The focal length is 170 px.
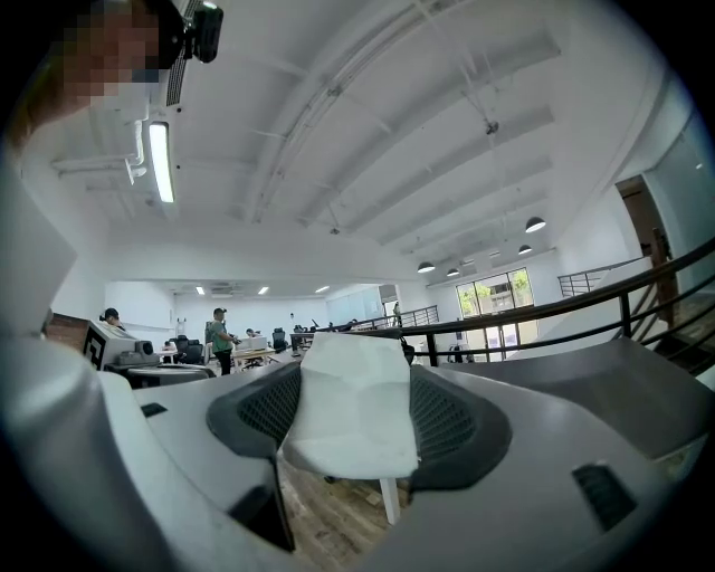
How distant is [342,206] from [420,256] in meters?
4.678

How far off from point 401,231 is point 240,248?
4736 mm

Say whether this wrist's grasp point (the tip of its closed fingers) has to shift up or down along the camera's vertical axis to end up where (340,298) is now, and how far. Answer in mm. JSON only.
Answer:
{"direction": "down", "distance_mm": 520}

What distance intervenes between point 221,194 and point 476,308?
9.791 m

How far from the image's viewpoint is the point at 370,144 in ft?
7.663

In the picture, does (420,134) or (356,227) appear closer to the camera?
(420,134)

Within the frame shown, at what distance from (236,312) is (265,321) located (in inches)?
52.65

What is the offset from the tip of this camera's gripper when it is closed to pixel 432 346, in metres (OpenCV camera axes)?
(0.636, 0.446, 1.157)

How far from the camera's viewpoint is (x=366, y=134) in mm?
2140

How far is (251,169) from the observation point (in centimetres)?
214.7

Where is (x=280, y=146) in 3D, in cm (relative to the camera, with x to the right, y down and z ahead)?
(-103.5, -192.5, 182.5)

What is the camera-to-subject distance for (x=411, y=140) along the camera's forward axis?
2324 mm

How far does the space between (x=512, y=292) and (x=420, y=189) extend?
6.311 meters

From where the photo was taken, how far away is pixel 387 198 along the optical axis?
3.947 meters

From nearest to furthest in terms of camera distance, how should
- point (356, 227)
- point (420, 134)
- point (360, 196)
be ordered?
point (420, 134)
point (360, 196)
point (356, 227)

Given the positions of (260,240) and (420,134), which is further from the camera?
(260,240)

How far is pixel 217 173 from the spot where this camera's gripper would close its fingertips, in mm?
3558

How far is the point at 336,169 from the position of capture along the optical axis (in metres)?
2.771

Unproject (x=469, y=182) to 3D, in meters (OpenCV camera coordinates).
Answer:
(2.843, -2.583, 3.350)

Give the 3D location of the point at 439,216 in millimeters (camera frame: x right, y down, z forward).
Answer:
(2491, -2081, 4509)

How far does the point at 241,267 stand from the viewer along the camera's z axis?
3114 millimetres

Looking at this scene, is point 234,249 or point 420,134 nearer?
point 420,134

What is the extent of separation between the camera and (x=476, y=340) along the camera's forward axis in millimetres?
7690

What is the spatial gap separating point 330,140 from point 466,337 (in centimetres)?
1014.8

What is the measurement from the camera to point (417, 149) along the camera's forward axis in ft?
8.290

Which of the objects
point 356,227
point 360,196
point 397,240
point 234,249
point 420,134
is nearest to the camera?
point 420,134

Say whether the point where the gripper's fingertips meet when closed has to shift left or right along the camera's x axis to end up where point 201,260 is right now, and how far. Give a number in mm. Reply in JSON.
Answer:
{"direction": "left", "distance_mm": 3016}
